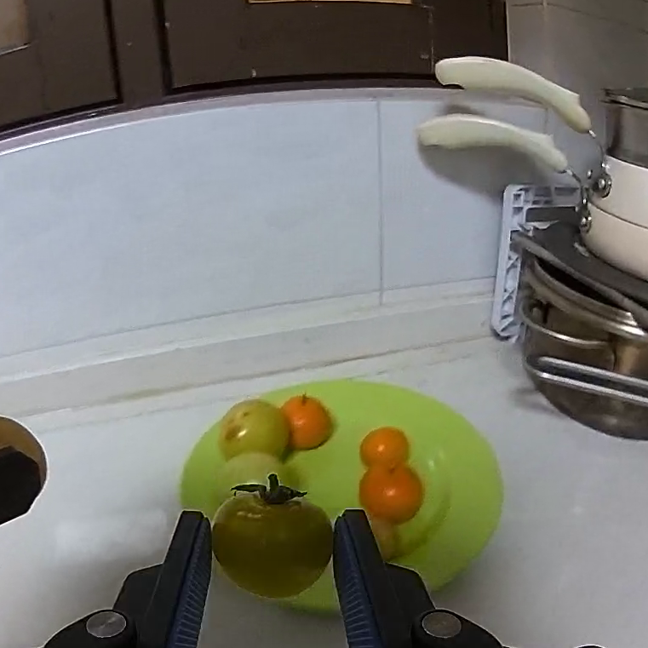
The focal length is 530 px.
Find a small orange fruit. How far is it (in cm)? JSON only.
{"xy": [308, 418], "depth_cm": 38.5}
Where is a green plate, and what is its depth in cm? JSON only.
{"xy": [455, 465], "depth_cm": 36.2}
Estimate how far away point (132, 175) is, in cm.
39.6
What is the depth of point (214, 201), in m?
0.422
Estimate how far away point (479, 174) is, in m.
0.449
